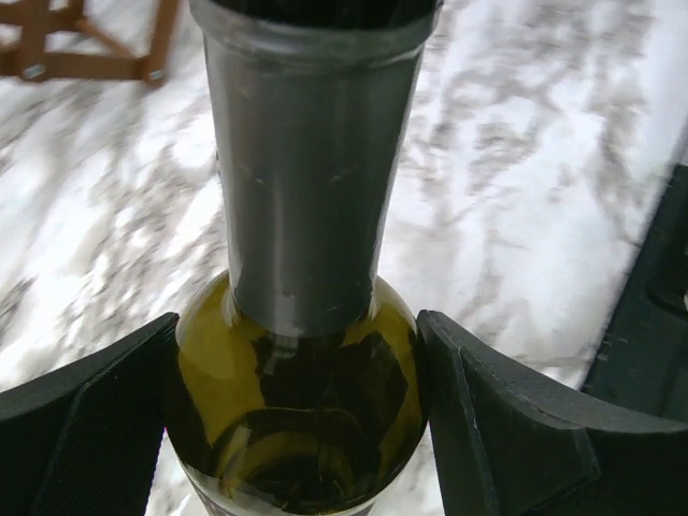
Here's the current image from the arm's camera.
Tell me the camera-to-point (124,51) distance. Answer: 41.6 centimeters
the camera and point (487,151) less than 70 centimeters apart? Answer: yes
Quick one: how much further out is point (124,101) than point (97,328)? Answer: 8.3 centimeters
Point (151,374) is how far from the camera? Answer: 11.3 centimeters
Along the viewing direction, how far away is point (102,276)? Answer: 34.4 centimeters
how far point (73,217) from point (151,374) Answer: 31.3 centimeters
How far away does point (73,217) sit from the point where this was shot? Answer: 36.7 centimeters
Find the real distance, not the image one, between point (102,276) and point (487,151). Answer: 30.8 centimeters
